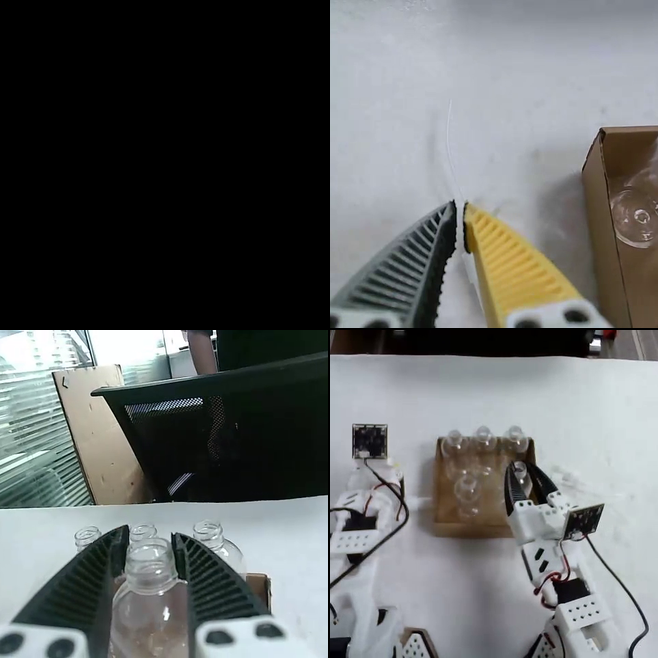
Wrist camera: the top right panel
1. does the thin white tube at (448,143) exceed 0.09 m in distance from the camera
(Y/N)
Y
2. Is the spot at pixel (389,122) at less than 0.4 m from the camera? (Y/N)
Y
3. The spot at pixel (463,127) is how far from the camera (m)? Answer in a sentence.
Its depth is about 0.229 m.
4. What's the camera's distance to the spot at pixel (536,219) (m)? Answer in a sentence.
I'd estimate 0.197 m.
5. does the camera sit more than 0.2 m from the spot at pixel (486,39)
(Y/N)
Y
6. Can you tell how far the spot at pixel (623,185) is from the camera (m)? Answer in a sentence.
It's roughly 0.209 m from the lens.
7. Give the depth of the spot at pixel (643,308) relative to the camera. [m] Tell me briefly.
0.179 m, roughly.
